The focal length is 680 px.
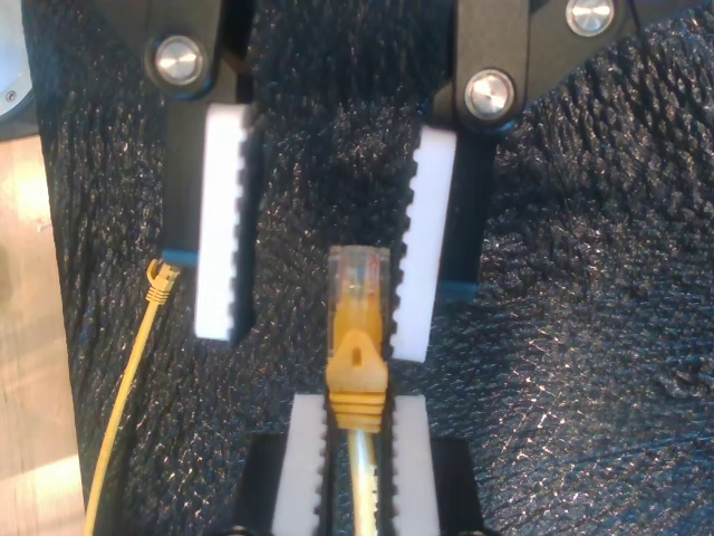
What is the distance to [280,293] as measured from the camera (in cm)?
40.8

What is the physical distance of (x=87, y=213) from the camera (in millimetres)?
430

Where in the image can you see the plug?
(357, 280)

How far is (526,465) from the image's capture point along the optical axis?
1.245 feet

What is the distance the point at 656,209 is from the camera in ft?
1.240

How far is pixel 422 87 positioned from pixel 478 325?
143mm

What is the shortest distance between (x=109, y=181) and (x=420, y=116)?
197 mm

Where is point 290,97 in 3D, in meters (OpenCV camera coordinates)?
(-0.045, -0.102, 0.413)

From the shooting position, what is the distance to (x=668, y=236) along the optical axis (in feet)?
1.234

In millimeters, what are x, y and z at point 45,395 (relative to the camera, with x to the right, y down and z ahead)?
(-211, 86, 453)

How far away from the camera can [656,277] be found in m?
0.376

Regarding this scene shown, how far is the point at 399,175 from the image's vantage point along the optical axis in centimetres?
40.0

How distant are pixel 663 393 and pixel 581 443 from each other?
51 mm

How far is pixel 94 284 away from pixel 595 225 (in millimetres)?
303

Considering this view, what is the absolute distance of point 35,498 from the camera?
44.5cm
